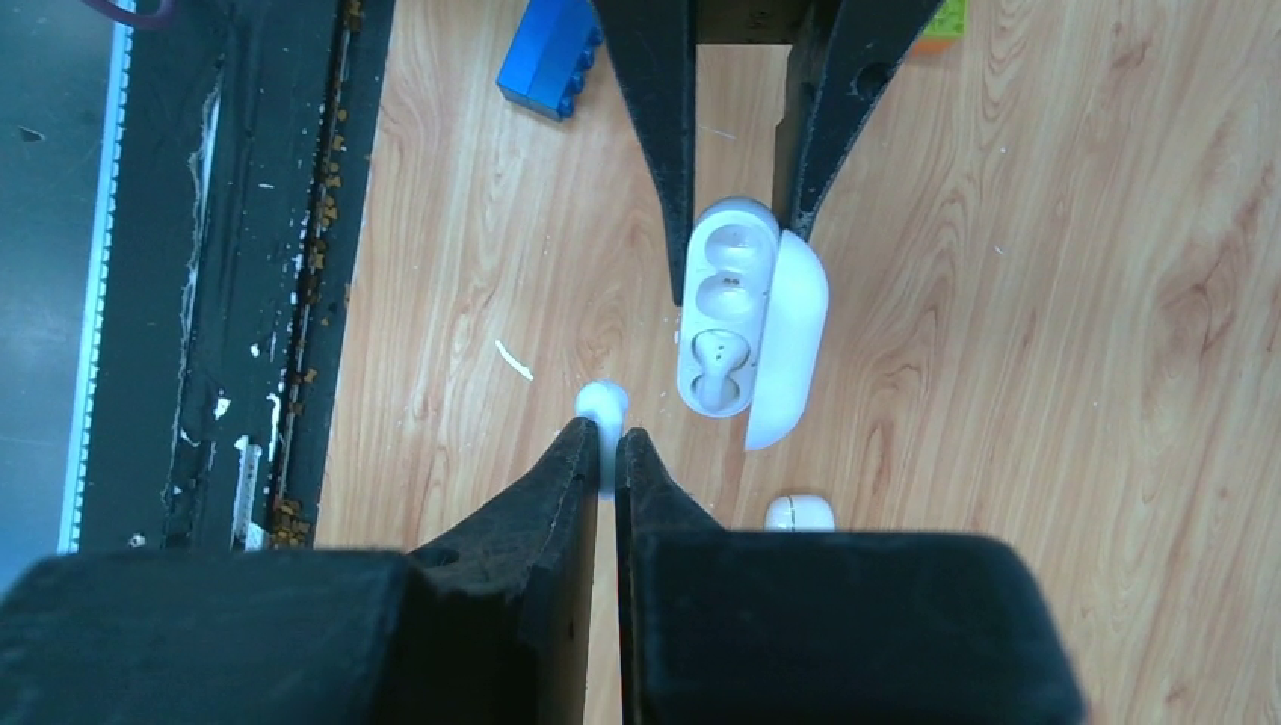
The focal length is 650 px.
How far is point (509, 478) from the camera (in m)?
0.432
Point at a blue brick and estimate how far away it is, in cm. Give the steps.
Pixel: (549, 61)
Opposite edges: (514, 36), (588, 67)
Size in pixels = √((588 - 514)² + (67 - 36)²) = 80 px
Physical size ≈ 4.5 cm
Depth = focal length · physical size / size in pixels = 650 · 4.5 / 80 = 36.6 cm
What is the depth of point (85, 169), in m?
0.401
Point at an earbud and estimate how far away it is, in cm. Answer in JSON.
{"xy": [722, 351], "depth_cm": 18.0}
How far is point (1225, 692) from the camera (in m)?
0.462
